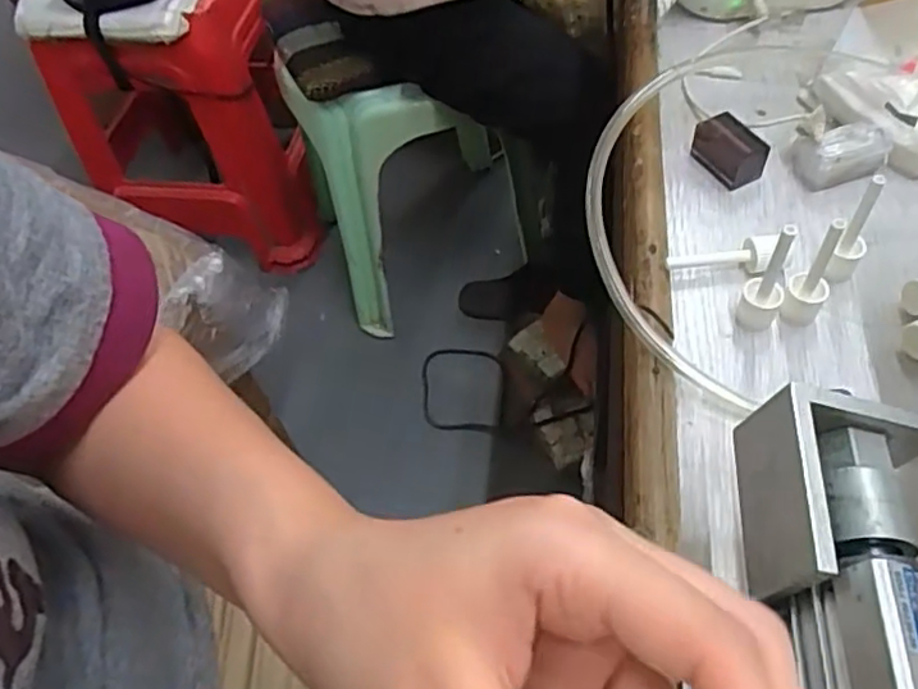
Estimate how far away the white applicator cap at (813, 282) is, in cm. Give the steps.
Edges: (844, 221), (782, 319)
True size ≈ 5.5 cm
Size in pixels = √((844 − 782)² + (319 − 221)²) = 116 px
Focal length ≈ 740 px
Distance from the camera = focal length × true size / size in pixels = 740 × 5.5 / 116 = 35.1 cm
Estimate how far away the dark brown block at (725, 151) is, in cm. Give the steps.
Edges: (698, 122), (759, 178)
True size ≈ 4.7 cm
Size in pixels = √((759 − 698)² + (178 − 122)²) = 83 px
Distance from the camera = focal length × true size / size in pixels = 740 × 4.7 / 83 = 41.9 cm
